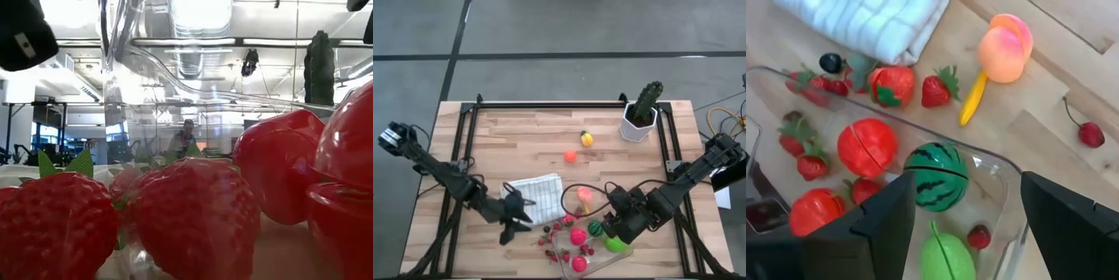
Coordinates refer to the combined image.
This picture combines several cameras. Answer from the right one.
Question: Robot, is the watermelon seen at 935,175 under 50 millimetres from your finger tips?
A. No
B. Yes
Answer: A

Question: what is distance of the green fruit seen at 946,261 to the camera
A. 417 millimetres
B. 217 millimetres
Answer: B

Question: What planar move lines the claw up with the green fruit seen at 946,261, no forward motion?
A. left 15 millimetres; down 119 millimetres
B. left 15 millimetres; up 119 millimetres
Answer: A

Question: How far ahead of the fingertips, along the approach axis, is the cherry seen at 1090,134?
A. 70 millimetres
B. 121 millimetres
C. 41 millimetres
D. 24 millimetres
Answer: B

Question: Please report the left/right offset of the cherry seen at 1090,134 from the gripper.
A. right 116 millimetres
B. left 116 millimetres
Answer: A

